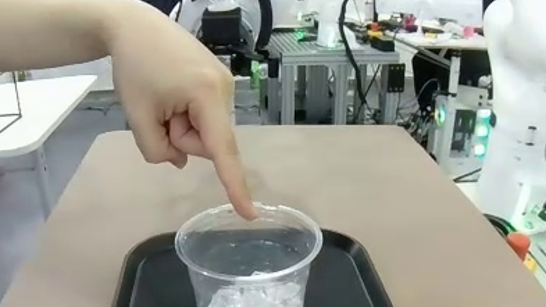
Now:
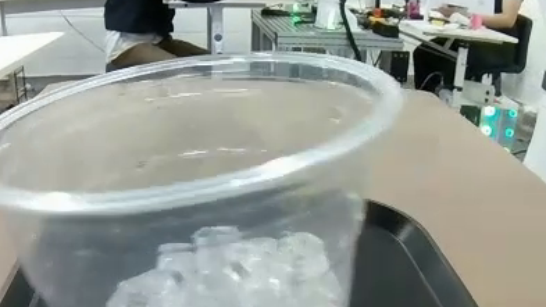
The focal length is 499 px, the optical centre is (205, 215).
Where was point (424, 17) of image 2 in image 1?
[418, 29]
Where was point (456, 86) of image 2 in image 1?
[450, 93]
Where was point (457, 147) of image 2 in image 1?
[410, 181]
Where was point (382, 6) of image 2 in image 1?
[380, 18]
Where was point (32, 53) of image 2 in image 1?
[75, 101]
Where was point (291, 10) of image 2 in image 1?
[294, 26]
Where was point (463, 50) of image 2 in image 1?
[455, 59]
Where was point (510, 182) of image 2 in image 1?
[444, 208]
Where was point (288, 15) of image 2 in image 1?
[292, 32]
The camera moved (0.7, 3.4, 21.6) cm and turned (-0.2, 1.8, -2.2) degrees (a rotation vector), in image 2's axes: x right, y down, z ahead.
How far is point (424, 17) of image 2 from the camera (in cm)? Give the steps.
Match in image 1: (418, 29)
Lens distortion: too large to triangulate
Estimated depth ≈ 221.6 cm
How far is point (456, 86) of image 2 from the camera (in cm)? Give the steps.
Match in image 1: (450, 93)
Lens distortion: too large to triangulate
Estimated depth ≈ 227.2 cm
